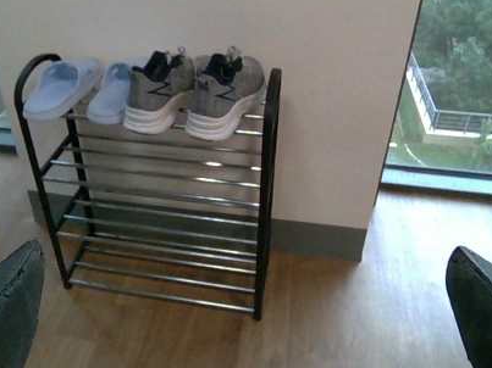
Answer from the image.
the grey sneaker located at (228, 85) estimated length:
0.176 meters
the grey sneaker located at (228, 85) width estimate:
0.107 meters
